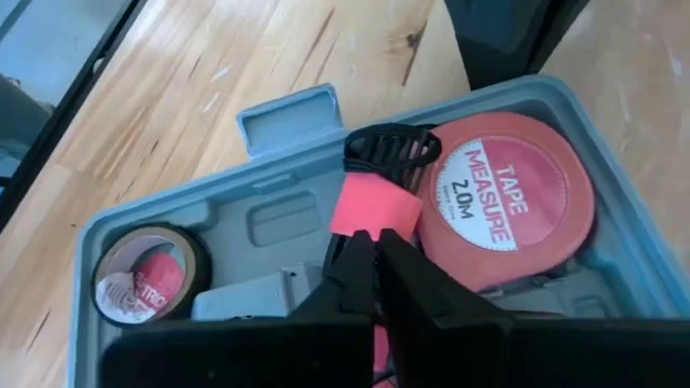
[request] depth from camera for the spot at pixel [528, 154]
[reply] The depth of the spot at pixel [528, 154] is 11.2 centimeters.
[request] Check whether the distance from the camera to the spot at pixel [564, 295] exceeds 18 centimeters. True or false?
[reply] False
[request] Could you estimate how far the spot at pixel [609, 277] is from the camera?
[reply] Looking through the camera, the spot at pixel [609, 277] is about 11.1 centimeters away.
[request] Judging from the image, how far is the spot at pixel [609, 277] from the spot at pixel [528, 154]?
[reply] The distance of the spot at pixel [609, 277] from the spot at pixel [528, 154] is about 4.7 centimeters.
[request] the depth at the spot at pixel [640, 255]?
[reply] The range from the camera to the spot at pixel [640, 255] is 10.6 centimeters.
